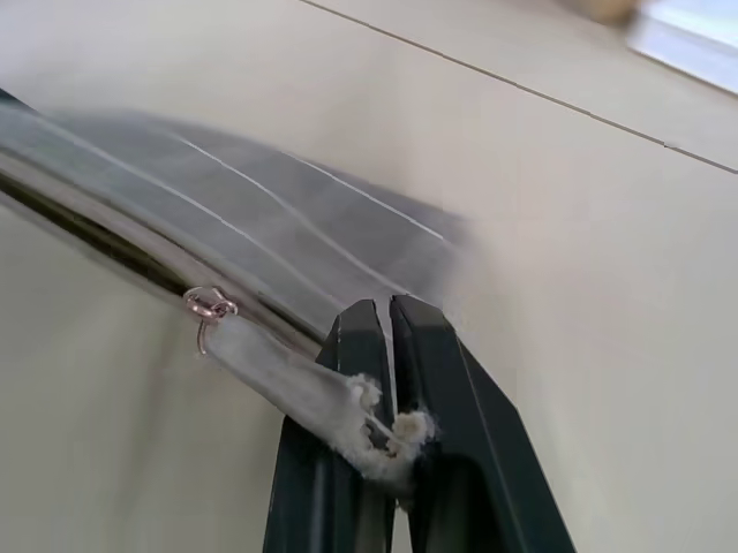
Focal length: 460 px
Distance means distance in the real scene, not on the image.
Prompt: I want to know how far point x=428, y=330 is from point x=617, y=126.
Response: 22.2 centimetres

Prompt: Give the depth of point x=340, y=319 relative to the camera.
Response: 8.0 centimetres

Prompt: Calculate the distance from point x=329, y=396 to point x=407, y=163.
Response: 18.2 centimetres

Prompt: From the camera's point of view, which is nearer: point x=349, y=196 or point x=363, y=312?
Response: point x=363, y=312

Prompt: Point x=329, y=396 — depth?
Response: 6.4 centimetres

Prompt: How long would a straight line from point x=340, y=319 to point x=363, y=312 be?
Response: 0.6 centimetres

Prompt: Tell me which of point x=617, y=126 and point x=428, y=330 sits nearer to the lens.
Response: point x=428, y=330

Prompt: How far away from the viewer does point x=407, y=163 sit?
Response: 22.7 centimetres

